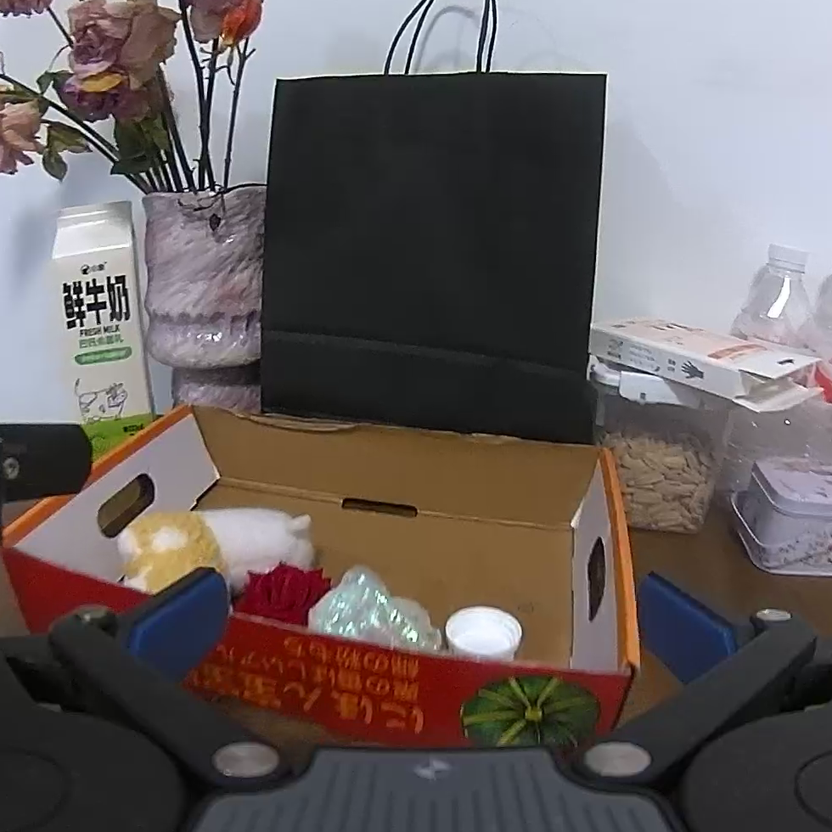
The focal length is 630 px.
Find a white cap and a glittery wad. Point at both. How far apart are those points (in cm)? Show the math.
White cap: at (483, 632), depth ≈ 32.9 cm
Glittery wad: at (368, 606), depth ≈ 28.1 cm
Offset across the image ≈ 6.4 cm
Depth offset = 32.9 - 28.1 = 4.8 cm
Total distance = √(offset across the image² + depth offset²) = √(6.4² + 4.8²) = 8.0 cm
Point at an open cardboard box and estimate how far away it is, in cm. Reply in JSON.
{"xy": [400, 476], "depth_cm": 47.0}
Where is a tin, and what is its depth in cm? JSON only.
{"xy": [810, 527], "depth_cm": 39.1}
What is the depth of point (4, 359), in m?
0.73
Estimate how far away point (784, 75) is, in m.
0.41
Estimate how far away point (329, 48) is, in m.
0.49
